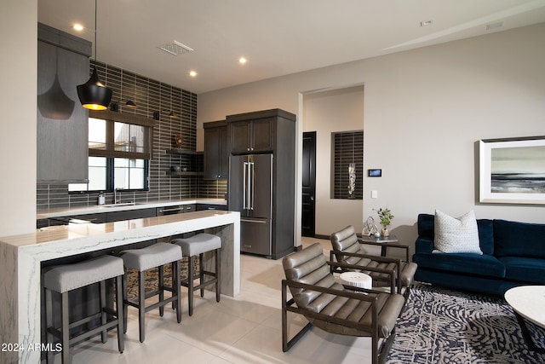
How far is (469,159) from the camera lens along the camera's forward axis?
4.28 metres

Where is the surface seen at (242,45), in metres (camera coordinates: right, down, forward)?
(-0.46, -2.08, 4.55)

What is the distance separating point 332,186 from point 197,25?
14.4ft

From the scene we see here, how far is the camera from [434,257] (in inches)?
146

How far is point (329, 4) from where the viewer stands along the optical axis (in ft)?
11.4

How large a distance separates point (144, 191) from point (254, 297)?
3.47 meters

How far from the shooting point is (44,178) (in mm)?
2504

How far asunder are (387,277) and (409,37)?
3.35 meters

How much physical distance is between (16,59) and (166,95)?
437 cm

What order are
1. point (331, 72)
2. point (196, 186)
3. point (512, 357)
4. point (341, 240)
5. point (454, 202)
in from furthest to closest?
point (196, 186) → point (331, 72) → point (454, 202) → point (341, 240) → point (512, 357)

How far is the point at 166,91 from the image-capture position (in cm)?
642

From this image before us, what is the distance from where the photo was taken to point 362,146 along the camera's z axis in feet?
21.7

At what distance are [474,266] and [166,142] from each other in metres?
5.74

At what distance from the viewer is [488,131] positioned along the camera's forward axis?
4164 mm

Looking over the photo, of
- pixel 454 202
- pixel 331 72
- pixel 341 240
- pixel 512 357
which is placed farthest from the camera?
pixel 331 72

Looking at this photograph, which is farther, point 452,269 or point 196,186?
point 196,186

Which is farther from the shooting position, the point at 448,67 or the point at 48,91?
the point at 448,67

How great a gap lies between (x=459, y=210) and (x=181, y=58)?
16.3 feet

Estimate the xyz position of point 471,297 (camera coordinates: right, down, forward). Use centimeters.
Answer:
(238, 138, 357)

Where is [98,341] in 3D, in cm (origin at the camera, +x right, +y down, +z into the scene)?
(-151, 138, 260)

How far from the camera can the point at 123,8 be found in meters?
3.52

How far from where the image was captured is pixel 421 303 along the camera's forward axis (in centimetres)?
338
